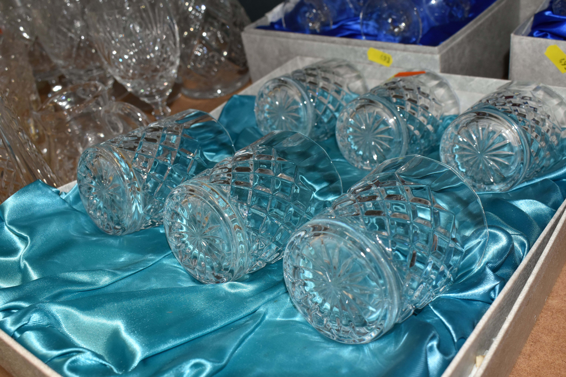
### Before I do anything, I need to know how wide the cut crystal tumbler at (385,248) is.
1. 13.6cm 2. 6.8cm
2.

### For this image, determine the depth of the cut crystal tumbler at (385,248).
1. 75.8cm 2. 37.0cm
2.

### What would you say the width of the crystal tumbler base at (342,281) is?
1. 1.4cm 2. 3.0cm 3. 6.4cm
3.

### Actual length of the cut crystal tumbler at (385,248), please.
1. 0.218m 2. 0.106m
2.

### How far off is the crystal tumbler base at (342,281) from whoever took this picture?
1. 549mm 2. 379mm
2.

